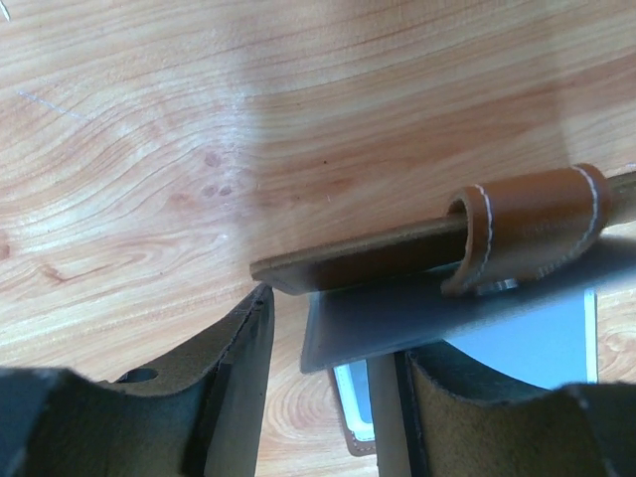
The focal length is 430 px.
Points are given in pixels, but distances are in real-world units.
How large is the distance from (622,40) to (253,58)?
111mm

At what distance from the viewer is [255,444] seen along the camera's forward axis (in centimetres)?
10.9

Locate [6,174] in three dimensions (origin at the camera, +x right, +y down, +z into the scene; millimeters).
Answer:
(-108, -22, 148)

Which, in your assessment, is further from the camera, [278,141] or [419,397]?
[278,141]

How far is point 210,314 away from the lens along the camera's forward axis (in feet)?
0.548

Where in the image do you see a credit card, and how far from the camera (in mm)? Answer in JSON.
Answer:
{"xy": [419, 318], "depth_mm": 95}

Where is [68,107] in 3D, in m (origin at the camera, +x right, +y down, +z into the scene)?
(-0.081, -0.042, 0.139)

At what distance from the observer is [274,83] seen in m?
0.134

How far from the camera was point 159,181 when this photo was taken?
0.483 ft

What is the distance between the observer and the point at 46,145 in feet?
0.471

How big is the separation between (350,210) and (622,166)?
0.091 metres

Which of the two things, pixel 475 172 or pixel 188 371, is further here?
pixel 475 172

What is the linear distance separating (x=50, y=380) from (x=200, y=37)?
0.397 feet

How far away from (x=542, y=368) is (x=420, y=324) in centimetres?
10.5

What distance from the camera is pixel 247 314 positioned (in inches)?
4.36

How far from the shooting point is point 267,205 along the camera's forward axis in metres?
0.149

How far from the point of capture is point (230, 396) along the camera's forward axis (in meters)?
0.075

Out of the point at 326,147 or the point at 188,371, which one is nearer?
the point at 188,371
